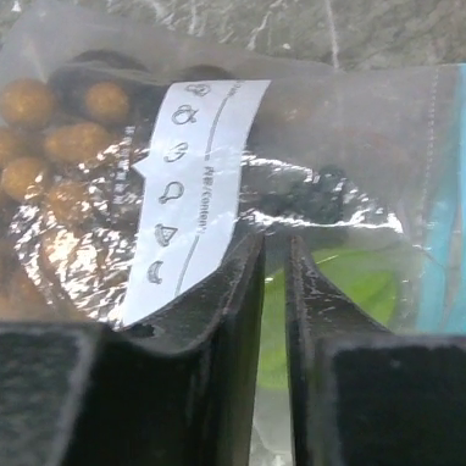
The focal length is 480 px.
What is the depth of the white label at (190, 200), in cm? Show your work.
Physical span ≈ 4.0 cm
Endpoints: (144, 190), (237, 212)
Span in the image = √((237 - 144)² + (212 - 190)²) = 96 px
Distance from the camera = focal length · physical span / span in the image = 480 · 4.0 / 96 = 20.0 cm
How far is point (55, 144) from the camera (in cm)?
21.8
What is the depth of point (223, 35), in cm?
33.7
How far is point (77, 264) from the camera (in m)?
0.21
